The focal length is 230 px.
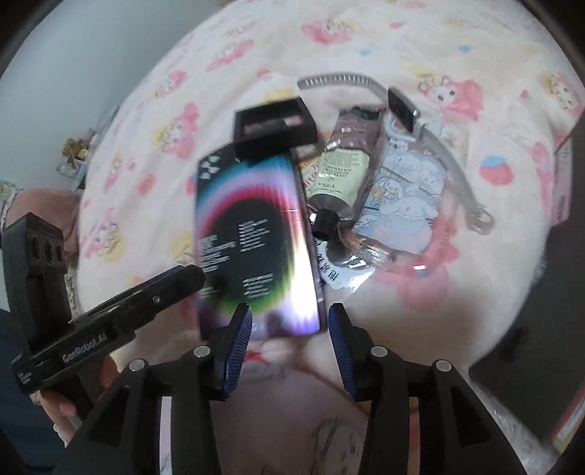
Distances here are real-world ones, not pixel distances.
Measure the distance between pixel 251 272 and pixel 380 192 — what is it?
106 mm

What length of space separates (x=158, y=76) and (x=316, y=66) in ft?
1.35

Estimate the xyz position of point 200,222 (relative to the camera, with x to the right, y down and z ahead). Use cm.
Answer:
(-7.9, -2.3, 18.6)

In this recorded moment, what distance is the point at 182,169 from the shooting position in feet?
0.74

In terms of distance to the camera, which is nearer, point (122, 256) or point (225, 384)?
point (225, 384)

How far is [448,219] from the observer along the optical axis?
12.0 cm

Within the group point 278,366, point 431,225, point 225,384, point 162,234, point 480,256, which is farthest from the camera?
point 162,234

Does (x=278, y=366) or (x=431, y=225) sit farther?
(x=278, y=366)

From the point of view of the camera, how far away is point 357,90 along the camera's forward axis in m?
0.17

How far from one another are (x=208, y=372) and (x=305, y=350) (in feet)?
0.29

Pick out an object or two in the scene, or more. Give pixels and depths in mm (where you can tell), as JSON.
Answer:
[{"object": "smartwatch", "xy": [402, 110], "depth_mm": 130}, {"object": "hand cream tube", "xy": [340, 172]}, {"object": "cartoon card packet", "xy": [402, 197], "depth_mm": 138}, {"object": "dark container", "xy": [530, 365]}, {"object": "small black box", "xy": [274, 128]}]

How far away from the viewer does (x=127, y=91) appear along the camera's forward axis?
43.4 centimetres

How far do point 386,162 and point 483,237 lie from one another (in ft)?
0.28

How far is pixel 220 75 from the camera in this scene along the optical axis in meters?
0.23

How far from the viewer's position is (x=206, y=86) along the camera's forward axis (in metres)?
0.24

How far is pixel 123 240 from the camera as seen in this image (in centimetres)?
24.5

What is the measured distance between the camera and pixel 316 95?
0.18 meters

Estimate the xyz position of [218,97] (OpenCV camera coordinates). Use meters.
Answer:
(-0.091, -0.191, 0.228)
